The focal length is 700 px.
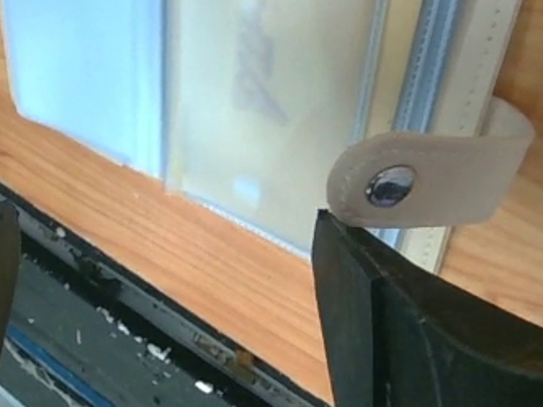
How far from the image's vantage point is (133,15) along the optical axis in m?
0.187

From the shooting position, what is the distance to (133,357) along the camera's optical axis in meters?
0.298

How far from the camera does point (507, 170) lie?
0.494ft

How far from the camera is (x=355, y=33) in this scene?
15.5 centimetres

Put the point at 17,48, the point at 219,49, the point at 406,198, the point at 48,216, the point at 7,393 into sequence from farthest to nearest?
the point at 7,393, the point at 48,216, the point at 17,48, the point at 219,49, the point at 406,198

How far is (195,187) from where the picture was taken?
0.675ft

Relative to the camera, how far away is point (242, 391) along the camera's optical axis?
0.914ft

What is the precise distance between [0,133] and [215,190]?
0.118 metres

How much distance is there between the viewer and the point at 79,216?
268 millimetres

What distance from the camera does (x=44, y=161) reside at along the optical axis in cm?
26.2

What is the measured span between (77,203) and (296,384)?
104 millimetres

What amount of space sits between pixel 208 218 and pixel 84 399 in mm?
158

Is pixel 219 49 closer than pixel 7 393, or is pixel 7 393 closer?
pixel 219 49

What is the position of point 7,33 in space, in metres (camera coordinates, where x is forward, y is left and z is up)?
(0.222, 0.088, 0.057)

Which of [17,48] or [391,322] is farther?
[17,48]

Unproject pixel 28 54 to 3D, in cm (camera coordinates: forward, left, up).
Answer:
(22.0, 8.0, 4.9)

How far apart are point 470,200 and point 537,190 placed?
0.85 inches

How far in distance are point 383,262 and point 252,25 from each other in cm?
8.0

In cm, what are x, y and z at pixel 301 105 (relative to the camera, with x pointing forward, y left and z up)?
(17.1, -0.7, 2.4)

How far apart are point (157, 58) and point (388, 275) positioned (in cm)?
11.0

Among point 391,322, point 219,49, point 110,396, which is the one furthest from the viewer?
point 110,396

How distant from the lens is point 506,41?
146 millimetres
